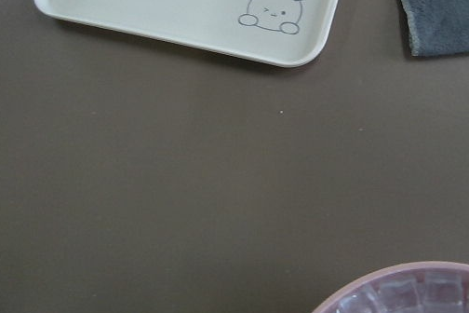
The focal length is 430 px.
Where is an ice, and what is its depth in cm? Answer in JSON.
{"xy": [443, 297], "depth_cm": 25.8}
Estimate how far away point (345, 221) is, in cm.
34.7
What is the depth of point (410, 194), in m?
0.348
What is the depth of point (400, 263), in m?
0.333
